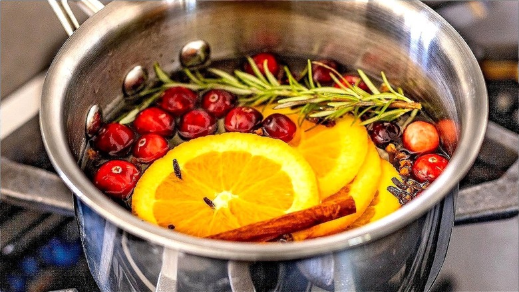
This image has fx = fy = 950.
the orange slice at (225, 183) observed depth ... 362 mm
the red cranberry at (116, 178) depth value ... 378 mm
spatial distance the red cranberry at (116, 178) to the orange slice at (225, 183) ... 47 mm
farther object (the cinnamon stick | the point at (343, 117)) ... the point at (343, 117)
